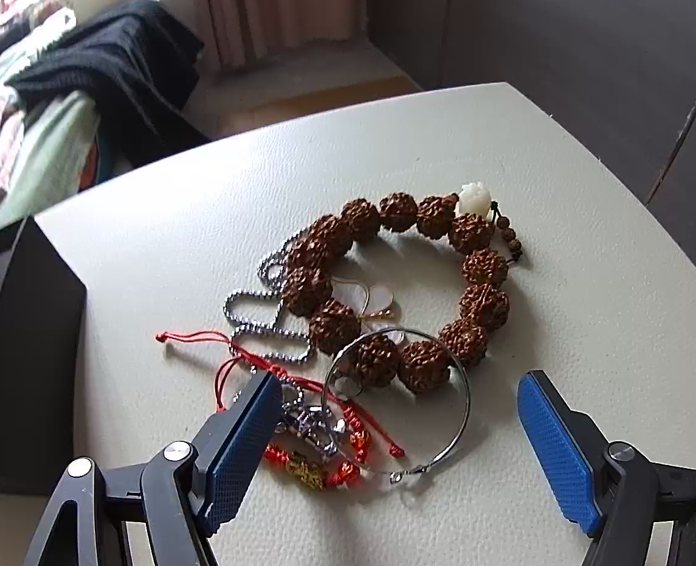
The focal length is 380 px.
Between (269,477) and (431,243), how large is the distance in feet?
0.396

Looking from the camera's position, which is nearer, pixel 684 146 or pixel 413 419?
pixel 413 419

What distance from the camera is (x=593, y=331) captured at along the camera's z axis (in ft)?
0.432

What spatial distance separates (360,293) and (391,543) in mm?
98

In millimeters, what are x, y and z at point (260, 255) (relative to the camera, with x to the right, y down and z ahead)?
(-41, -12, 173)

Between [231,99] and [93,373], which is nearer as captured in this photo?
[93,373]

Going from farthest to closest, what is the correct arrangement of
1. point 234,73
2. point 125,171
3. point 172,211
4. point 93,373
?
point 234,73 → point 125,171 → point 172,211 → point 93,373

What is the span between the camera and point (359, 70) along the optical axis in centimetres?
123.0

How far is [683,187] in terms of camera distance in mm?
366

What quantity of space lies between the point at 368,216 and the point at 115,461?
0.500 feet

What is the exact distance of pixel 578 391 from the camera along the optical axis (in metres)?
0.119

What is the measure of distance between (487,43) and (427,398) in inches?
34.52

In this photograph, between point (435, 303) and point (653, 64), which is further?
point (653, 64)

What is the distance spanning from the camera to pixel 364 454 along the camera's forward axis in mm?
116

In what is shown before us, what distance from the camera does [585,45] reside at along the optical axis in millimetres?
445

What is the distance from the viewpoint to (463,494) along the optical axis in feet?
0.349

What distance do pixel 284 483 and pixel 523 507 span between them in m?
0.082

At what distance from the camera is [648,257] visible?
0.480 feet

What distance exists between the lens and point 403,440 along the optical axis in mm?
120

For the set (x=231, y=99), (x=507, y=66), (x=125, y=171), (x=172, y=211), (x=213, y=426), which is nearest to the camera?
(x=213, y=426)

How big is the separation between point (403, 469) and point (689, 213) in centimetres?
56.3

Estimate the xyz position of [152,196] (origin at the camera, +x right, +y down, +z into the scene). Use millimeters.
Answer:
(-125, -53, 209)

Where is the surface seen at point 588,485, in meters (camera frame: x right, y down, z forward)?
(0.048, 0.043, 0.057)
